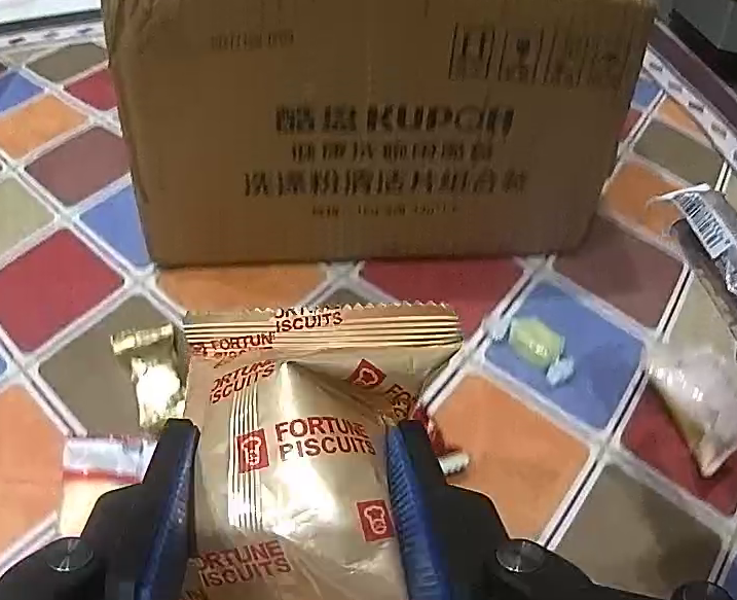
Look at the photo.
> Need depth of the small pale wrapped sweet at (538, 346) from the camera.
Approx. 28.5cm.
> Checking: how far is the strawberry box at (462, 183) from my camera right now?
I'd need a view that shows the strawberry box, and this one doesn't.
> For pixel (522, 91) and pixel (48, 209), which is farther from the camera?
Pixel (48, 209).
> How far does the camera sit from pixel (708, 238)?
Approx. 17.4cm.
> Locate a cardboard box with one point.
(373, 114)
